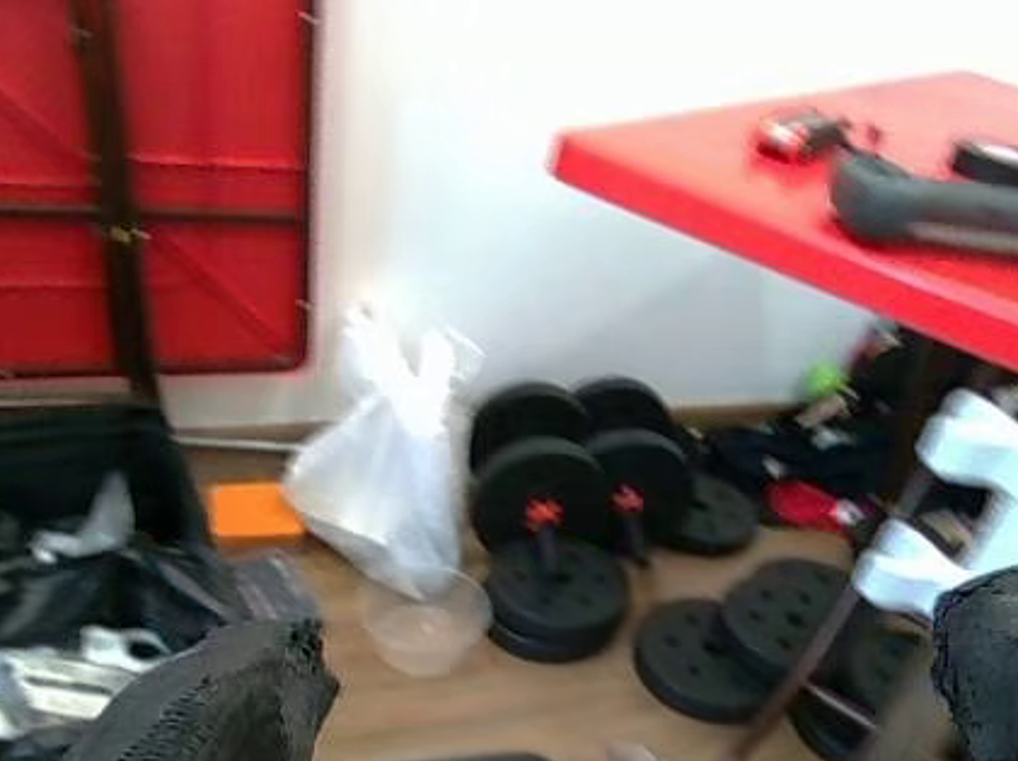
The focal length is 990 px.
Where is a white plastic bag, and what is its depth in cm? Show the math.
Location: (373, 484)
Opposite edges: (360, 570), (411, 366)
Size in pixels = √((411 − 360)² + (570 − 366)²) = 210 px
Physical size ≈ 28.7 cm
Depth = focal length × physical size / size in pixels = 990 × 28.7 / 210 = 135.3 cm
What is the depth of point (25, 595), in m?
1.03
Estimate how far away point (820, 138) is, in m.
0.73
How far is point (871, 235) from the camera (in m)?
0.58
